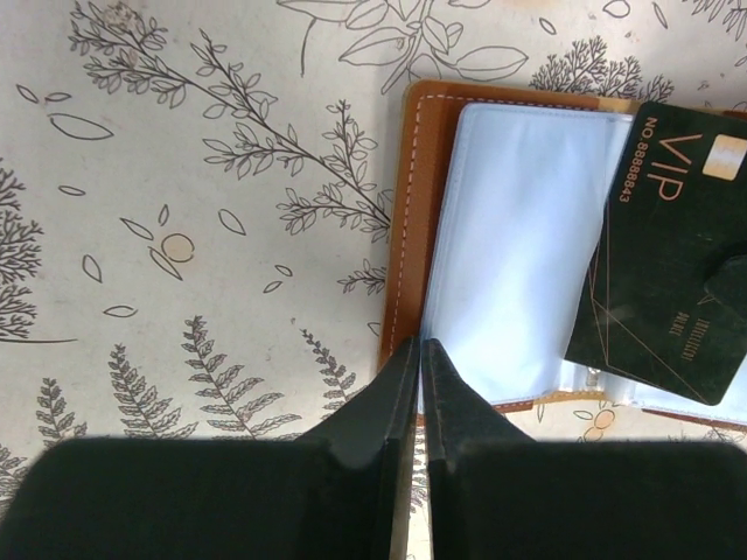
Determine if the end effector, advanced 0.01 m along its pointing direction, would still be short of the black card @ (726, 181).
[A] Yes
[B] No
A

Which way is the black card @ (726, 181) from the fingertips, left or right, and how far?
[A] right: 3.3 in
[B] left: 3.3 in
A

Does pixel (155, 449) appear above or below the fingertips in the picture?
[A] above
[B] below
B

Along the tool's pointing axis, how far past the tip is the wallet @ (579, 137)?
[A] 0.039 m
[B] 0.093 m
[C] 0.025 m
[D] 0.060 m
A

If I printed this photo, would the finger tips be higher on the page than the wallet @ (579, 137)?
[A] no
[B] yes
A

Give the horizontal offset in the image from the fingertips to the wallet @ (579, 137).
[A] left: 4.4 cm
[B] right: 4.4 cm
B

